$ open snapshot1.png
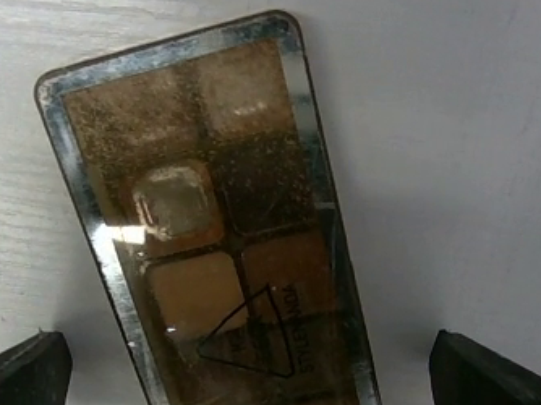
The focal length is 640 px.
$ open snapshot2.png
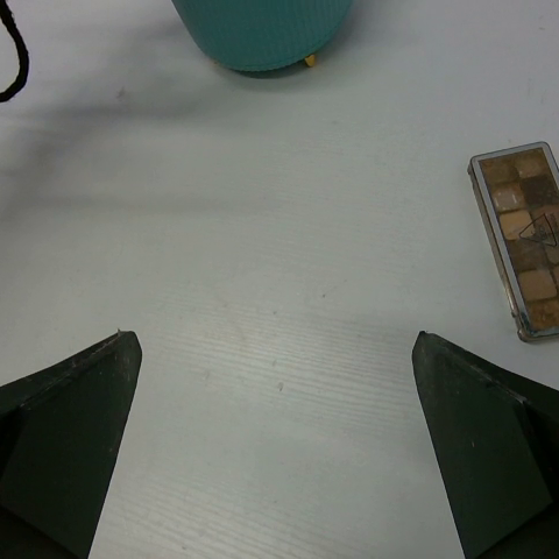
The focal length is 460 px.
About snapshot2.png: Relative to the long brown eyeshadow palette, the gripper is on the left.
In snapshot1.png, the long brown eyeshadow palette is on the left.
